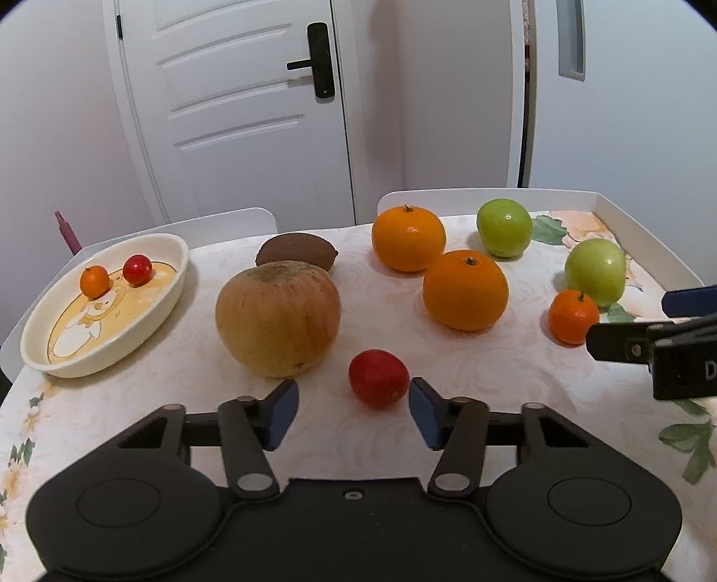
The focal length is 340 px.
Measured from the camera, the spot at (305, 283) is 0.17 m away.
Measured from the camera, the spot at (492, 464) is 0.14 m away.
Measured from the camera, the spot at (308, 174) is 1.11 m away.
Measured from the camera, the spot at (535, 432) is 0.08 m away.
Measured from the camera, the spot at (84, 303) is 0.27 m away.
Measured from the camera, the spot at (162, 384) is 0.20 m away.
